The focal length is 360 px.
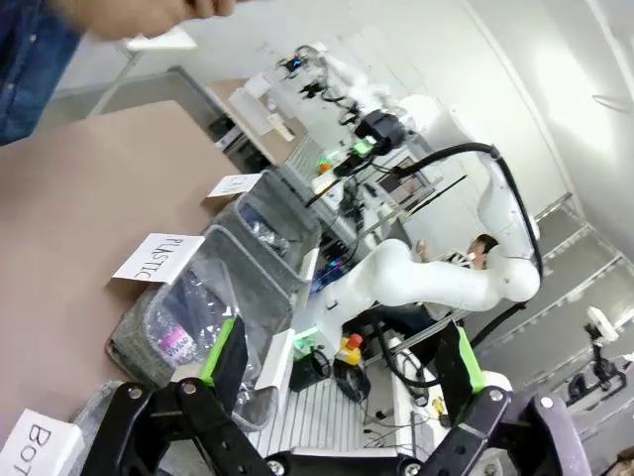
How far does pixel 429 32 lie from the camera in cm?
262.5

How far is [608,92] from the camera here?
63.32 inches

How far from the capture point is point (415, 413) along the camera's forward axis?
42.11 inches

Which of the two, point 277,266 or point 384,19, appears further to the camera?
point 384,19

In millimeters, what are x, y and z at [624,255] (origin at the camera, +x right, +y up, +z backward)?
(2778, -108, -2394)

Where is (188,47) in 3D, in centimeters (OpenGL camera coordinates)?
(-55.0, 83.8, -131.1)

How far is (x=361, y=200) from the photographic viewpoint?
8.145 feet

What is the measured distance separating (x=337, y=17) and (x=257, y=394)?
122.12 inches

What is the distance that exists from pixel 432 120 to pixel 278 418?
76.6 cm

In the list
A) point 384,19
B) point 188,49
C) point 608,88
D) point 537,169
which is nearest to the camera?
point 188,49

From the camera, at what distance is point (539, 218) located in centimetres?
334.1

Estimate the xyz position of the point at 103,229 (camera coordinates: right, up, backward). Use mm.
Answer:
(-342, 22, -505)

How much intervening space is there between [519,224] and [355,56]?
103.95 inches

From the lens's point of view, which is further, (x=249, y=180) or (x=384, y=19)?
(x=384, y=19)

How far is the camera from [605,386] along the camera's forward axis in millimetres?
523

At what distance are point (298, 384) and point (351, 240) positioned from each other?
129.4 centimetres

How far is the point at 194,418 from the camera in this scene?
0.278 feet

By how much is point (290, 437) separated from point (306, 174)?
4.936ft

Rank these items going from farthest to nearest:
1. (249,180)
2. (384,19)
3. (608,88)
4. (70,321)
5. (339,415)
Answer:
(384,19) > (608,88) > (339,415) > (249,180) > (70,321)

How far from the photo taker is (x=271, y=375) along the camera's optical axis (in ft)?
1.689

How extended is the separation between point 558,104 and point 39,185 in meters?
3.263

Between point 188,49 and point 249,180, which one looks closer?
point 249,180

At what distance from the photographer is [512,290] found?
0.770 metres
